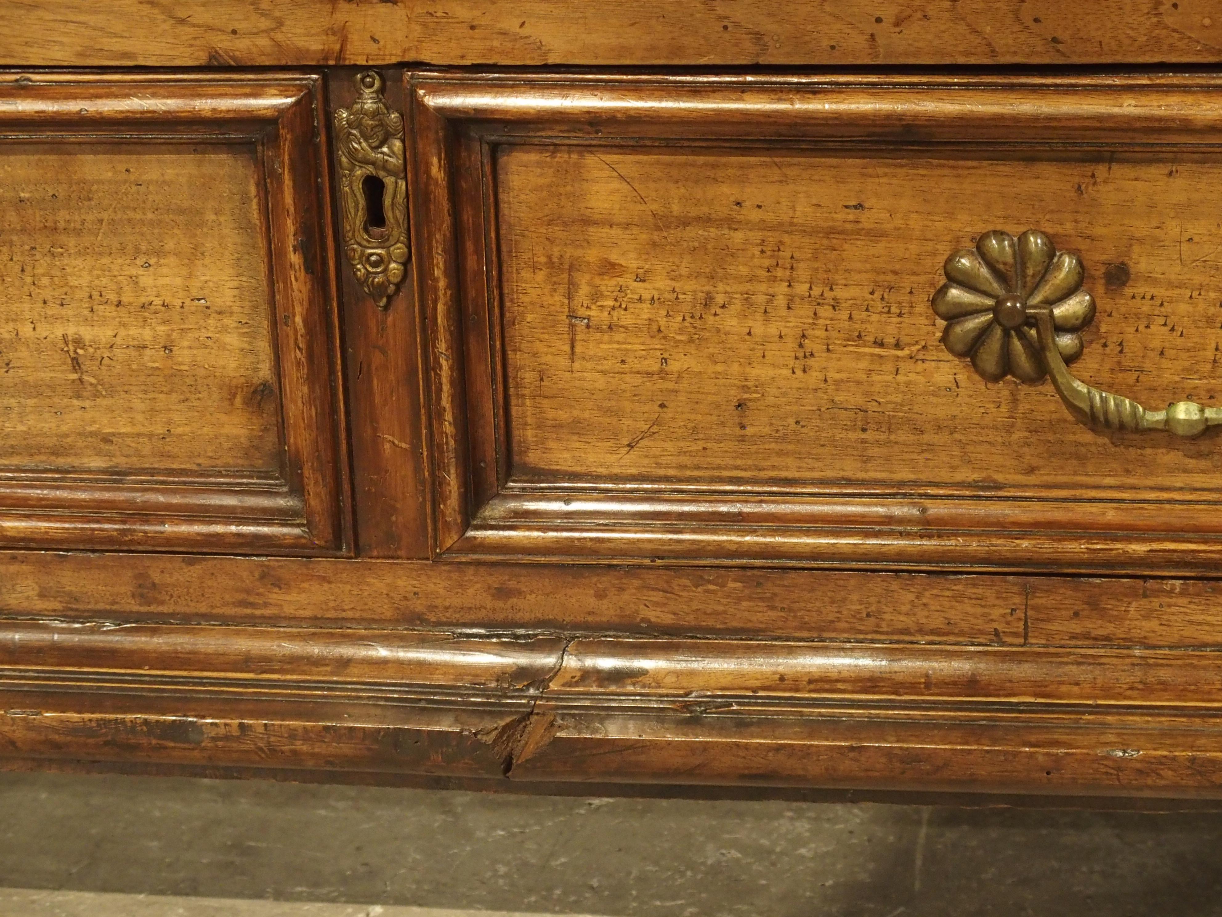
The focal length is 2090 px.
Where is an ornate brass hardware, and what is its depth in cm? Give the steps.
Pixel: (374, 190)
Endpoints: (367, 70), (382, 307)
Size in pixels = sqrt((382 - 367)^2 + (307 - 70)^2) = 237 px
True size: about 9.5 cm
Depth = focal length * true size / size in pixels = 2090 * 9.5 / 237 = 83.8 cm
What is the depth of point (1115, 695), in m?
0.859
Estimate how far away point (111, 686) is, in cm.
89.6
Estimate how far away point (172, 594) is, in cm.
90.5
